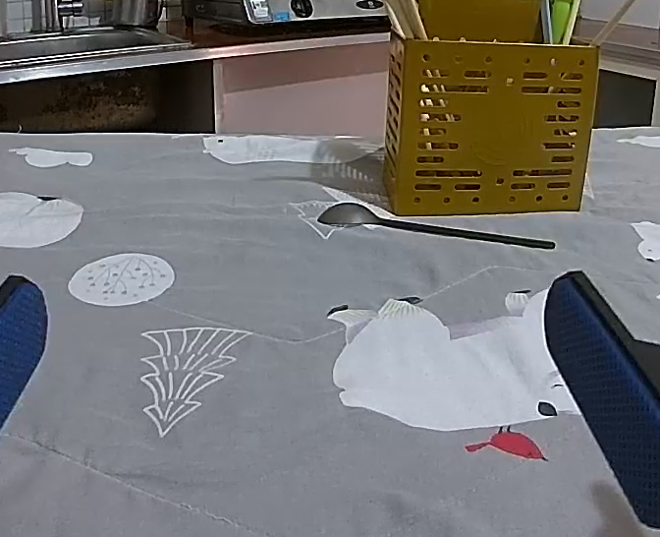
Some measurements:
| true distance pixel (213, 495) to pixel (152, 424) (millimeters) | 46 |
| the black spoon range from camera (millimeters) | 420 |
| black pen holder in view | nope |
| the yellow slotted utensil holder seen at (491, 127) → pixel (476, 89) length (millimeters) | 30 |
